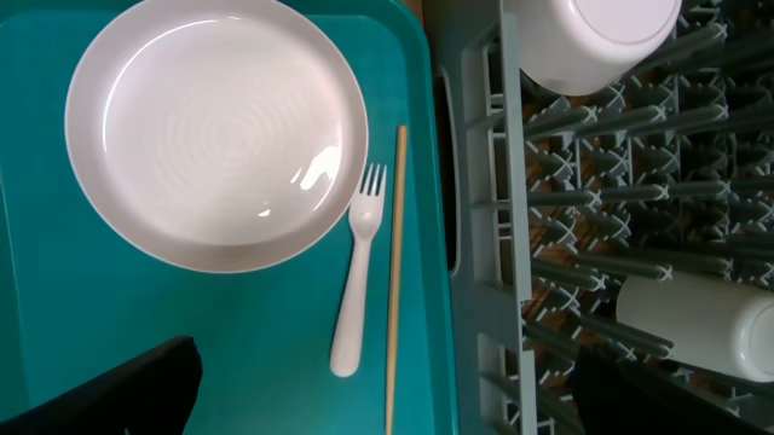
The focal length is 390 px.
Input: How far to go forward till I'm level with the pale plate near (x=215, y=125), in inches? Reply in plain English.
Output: Projected onto the approach axis, the distance from the fingertips to the pale plate near (x=215, y=125) comes to 7.9 in.
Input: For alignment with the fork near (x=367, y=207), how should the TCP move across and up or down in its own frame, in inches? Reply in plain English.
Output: In the end effector's frame, pointing the fingers straight at the fork near (x=367, y=207) calls for a shift of 0.6 in left and 1.9 in down.
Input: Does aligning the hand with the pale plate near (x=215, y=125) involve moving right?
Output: no
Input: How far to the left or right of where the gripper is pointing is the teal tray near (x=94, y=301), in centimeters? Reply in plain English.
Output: Centering the tool tip on the teal tray near (x=94, y=301) calls for a sideways translation of 19.5 cm left.
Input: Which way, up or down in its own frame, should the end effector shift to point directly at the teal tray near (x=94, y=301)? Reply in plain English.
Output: In the end effector's frame, the vertical direction toward the teal tray near (x=94, y=301) is down.
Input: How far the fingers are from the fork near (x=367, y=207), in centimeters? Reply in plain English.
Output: The fork near (x=367, y=207) lies roughly 20.2 cm from the fingertips.
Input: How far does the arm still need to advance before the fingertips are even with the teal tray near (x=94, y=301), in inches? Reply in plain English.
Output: Counting only the direction the gripper points, the teal tray near (x=94, y=301) is ahead of the jaw tips by 5.4 in.
